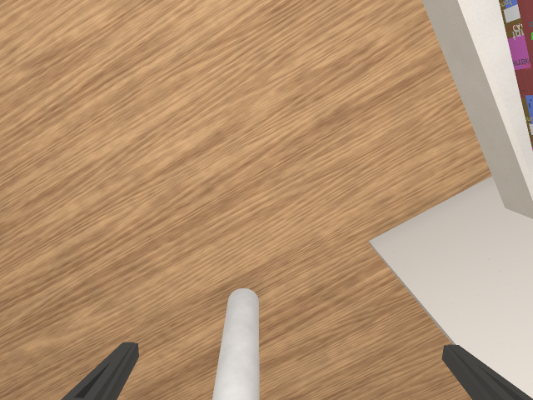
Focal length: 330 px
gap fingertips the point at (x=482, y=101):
0.152 m.
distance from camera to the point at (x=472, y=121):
0.183 m.
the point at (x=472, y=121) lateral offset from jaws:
0.106 m to the right.
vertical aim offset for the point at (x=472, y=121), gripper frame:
0.068 m up.
